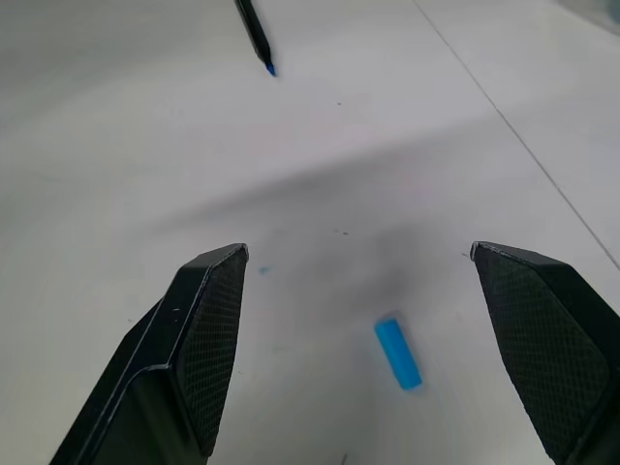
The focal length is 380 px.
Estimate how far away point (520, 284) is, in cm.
7.9
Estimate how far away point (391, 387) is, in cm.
15.7
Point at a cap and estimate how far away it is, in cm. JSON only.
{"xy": [397, 354], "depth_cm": 16.5}
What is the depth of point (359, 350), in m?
0.164
